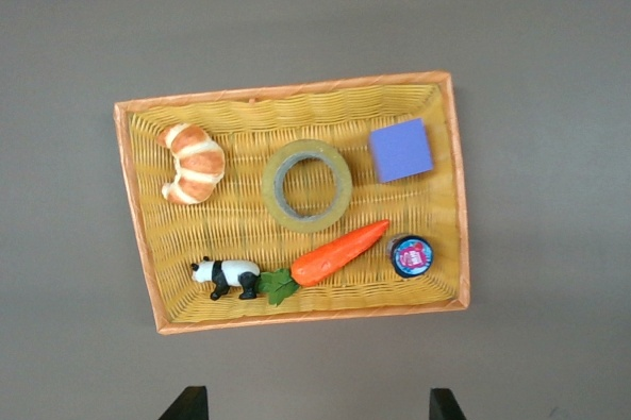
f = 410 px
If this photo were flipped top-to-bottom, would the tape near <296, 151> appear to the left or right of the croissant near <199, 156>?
right
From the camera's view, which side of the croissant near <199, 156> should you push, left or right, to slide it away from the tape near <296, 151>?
right
